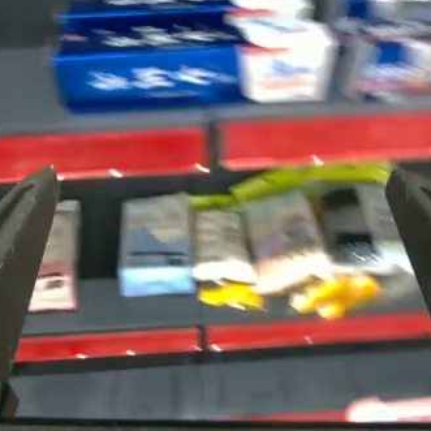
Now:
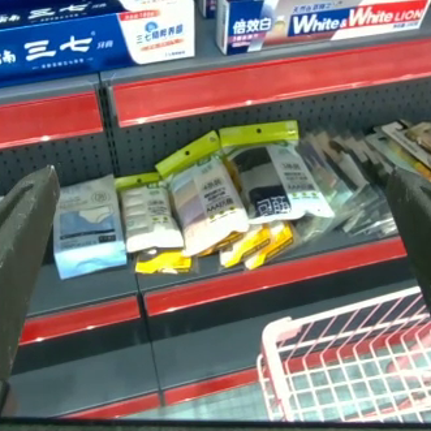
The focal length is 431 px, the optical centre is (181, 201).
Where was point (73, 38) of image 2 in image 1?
[192, 69]
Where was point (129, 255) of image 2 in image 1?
[196, 283]
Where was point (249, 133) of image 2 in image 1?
[339, 168]
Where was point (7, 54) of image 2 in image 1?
[120, 79]
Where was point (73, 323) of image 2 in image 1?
[128, 345]
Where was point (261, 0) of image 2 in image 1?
[406, 47]
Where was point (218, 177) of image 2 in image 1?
[300, 213]
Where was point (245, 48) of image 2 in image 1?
[379, 97]
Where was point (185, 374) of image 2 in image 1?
[231, 406]
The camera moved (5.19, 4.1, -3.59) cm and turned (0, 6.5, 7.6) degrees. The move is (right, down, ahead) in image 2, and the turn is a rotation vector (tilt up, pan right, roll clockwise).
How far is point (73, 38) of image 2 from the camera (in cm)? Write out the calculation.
Match in image 1: (192, 69)
Lens distortion: small
Corrected for the turn = (192, 69) rotated by (0, -6.5, -7.6) degrees = (125, 71)
Shift in x = 125 - 73 = 52 px
Pixels from centre = 125 - 181 = -56 px
Depth = (focal length * move right - pixels from centre * move ahead) / shift = (431 * 5.19 - (-56) * (-3.59)) / 52 = (2236.89 - 201.04) / 52 = 2035.85 / 52 = 39.2 cm
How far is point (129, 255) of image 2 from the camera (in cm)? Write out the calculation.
Match in image 1: (196, 283)
Lens distortion: small
Corrected for the turn = (196, 283) rotated by (0, -6.5, -7.6) degrees = (158, 284)
Shift in x = 158 - 129 = 29 px
Pixels from centre = 158 - 181 = -23 px
Depth = (focal length * move right - pixels from centre * move ahead) / shift = (431 * 5.19 - (-23) * (-3.59)) / 29 = (2236.89 - 82.57) / 29 = 2154.32 / 29 = 74.3 cm
